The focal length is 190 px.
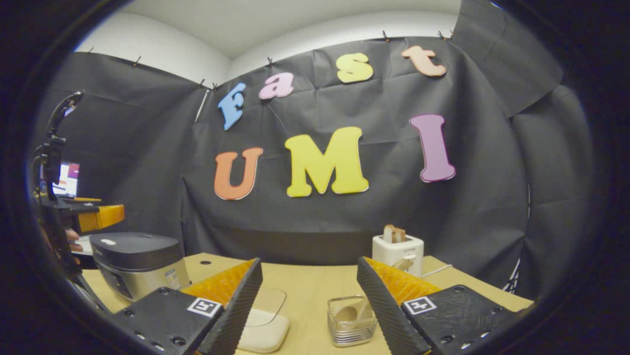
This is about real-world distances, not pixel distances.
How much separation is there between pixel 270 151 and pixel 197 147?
2.013 feet

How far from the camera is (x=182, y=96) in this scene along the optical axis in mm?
1095

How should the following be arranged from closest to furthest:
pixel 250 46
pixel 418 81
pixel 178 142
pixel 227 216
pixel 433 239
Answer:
pixel 433 239 → pixel 418 81 → pixel 227 216 → pixel 178 142 → pixel 250 46

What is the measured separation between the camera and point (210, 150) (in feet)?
3.643

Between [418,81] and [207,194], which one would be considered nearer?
[418,81]

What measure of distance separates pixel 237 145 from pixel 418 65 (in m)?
1.129

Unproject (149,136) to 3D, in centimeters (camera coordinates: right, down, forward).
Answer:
(-101.0, -31.1, 84.6)

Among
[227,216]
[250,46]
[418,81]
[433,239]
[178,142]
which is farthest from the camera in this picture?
[250,46]

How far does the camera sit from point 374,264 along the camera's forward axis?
12.9 cm

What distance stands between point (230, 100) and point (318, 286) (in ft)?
4.476

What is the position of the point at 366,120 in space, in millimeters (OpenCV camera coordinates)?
(227, -282, 798)

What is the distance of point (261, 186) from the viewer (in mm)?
911

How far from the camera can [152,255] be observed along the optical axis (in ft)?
0.798

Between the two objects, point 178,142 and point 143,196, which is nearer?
point 143,196

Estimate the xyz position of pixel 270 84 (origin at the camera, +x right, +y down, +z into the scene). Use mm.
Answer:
(-275, -684, 1094)

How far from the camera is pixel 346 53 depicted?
3.109 ft

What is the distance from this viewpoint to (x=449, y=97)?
2.164 ft

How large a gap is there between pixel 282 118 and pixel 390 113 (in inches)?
21.58

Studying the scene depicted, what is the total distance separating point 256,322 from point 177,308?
345mm

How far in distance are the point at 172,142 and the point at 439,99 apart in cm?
155.7

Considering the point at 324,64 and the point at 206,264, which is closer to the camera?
the point at 206,264

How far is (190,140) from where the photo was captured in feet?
3.867

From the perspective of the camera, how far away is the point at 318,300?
434 mm
